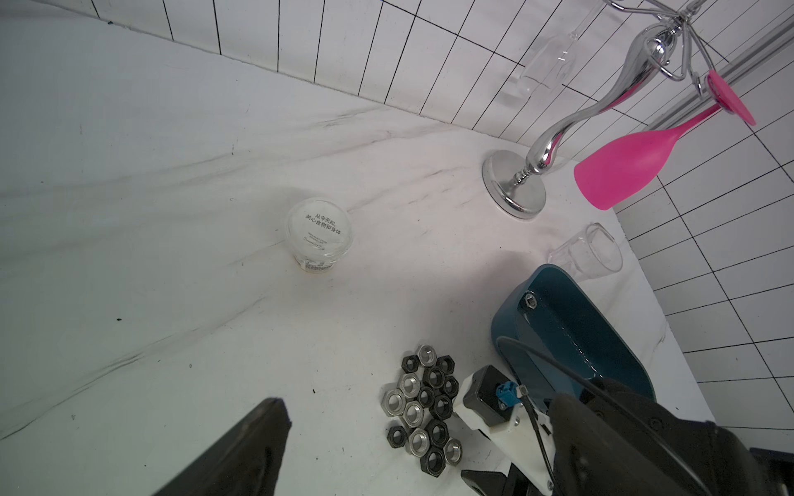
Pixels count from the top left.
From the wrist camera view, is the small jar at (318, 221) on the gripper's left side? yes
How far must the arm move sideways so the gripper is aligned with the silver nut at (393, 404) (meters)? Roughly 0.019 m to the left for the silver nut at (393, 404).
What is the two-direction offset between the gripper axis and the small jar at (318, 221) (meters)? The sideways and vertical offset from the gripper's axis to the small jar at (318, 221) is 0.097 m to the left and 0.021 m down.
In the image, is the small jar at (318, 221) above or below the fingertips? In the image, the small jar at (318, 221) is above the fingertips.
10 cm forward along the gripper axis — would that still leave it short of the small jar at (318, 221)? yes
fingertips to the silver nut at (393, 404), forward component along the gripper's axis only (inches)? About 5.5 in, forward only.
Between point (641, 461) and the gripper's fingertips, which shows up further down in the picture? In the picture, point (641, 461) appears further down.
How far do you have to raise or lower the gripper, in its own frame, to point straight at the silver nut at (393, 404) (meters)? The gripper's vertical error to the silver nut at (393, 404), expressed in its own frame, is 0.192 m down.
